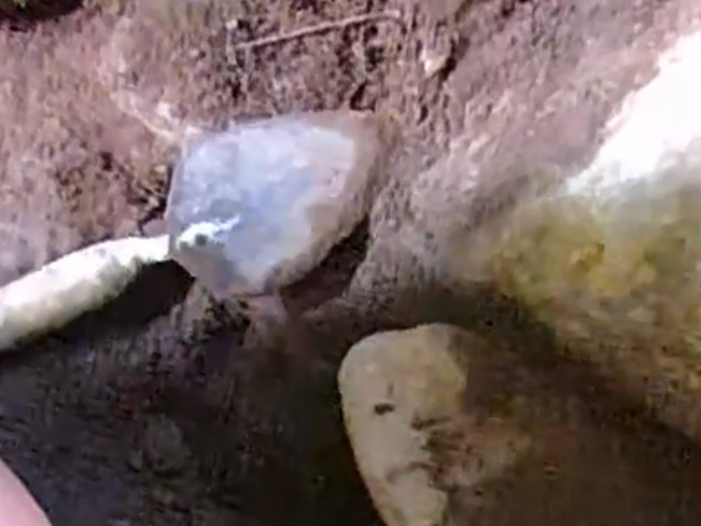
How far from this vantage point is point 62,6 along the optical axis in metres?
0.578

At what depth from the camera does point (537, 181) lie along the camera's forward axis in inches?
19.76

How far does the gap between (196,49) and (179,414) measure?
213 mm

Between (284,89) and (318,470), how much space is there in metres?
0.221

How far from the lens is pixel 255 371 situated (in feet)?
1.948

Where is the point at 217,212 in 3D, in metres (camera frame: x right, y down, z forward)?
(-0.072, -0.027, 0.545)

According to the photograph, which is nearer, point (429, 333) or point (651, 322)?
point (651, 322)

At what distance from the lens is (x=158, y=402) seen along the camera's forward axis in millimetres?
597

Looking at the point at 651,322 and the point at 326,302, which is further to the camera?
the point at 326,302

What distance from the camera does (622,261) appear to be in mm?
447

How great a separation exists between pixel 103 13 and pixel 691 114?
31.4 centimetres

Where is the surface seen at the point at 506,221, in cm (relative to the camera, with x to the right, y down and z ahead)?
(7.6, -2.1, 51.3)

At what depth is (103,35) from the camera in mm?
565

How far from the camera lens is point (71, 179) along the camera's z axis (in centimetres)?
58.5

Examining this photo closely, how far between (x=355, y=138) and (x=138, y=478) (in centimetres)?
23.8

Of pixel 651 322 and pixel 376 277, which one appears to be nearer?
pixel 651 322

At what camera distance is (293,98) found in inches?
22.00

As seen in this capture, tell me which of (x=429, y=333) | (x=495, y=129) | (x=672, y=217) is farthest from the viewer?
(x=495, y=129)

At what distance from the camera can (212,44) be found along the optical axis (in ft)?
1.812

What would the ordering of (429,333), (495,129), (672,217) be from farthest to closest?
(495,129)
(429,333)
(672,217)

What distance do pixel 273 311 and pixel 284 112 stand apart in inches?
4.46

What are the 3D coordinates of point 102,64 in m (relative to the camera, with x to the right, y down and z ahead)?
(-0.141, -0.113, 0.565)

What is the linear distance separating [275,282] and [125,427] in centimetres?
13.3
